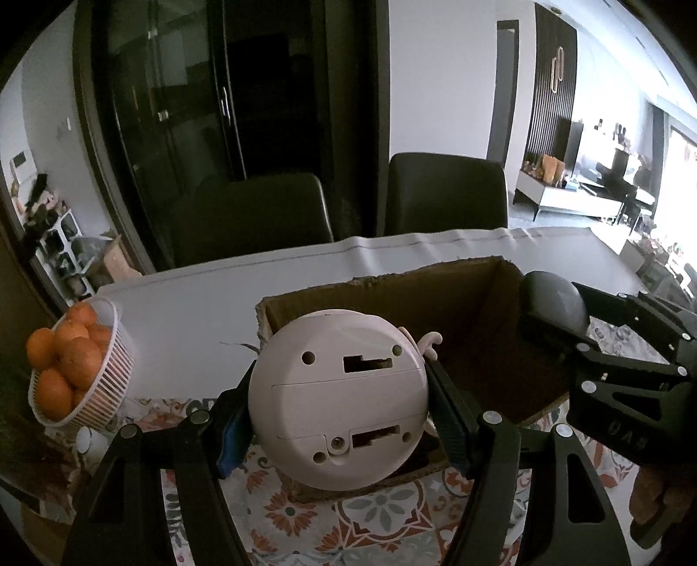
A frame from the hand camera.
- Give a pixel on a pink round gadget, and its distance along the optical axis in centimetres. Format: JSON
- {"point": [338, 393], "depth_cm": 8}
